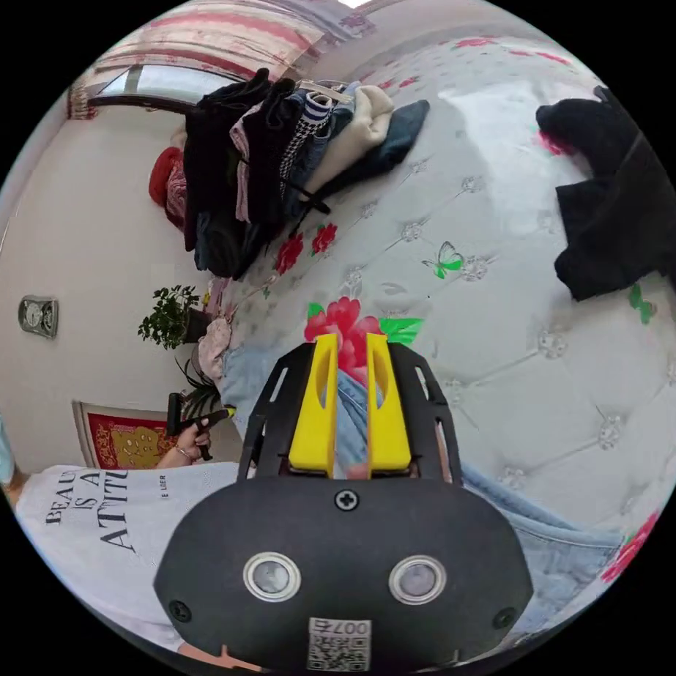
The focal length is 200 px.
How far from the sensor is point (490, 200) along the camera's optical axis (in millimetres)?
185

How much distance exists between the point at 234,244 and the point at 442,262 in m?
0.723

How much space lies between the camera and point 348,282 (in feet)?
1.138

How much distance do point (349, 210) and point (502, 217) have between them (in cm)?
30.2

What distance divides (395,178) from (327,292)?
0.259 metres

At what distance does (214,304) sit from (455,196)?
4.659 ft

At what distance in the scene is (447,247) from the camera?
226 millimetres

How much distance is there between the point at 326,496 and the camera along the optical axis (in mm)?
44

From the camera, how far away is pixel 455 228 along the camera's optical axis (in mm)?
221

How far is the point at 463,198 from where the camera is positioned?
213 millimetres

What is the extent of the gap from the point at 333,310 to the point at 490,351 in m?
0.253

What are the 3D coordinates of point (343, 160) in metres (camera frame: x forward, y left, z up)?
(0.343, -0.011, 0.378)

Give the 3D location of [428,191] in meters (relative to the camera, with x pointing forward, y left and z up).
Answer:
(0.255, -0.142, 0.229)

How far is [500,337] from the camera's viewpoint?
169mm

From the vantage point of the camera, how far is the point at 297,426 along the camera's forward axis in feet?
0.227

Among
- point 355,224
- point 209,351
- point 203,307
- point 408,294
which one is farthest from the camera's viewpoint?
point 203,307

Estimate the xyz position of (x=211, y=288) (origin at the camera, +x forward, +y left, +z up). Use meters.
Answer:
(1.277, 0.902, 0.357)

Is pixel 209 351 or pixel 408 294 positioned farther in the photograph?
pixel 209 351

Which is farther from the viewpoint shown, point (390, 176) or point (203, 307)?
point (203, 307)

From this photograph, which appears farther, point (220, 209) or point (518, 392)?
point (220, 209)

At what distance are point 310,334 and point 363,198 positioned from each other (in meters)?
0.301

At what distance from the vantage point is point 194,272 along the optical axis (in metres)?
1.350

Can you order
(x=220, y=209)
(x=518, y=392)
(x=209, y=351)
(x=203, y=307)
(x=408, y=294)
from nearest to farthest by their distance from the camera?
1. (x=518, y=392)
2. (x=408, y=294)
3. (x=220, y=209)
4. (x=209, y=351)
5. (x=203, y=307)
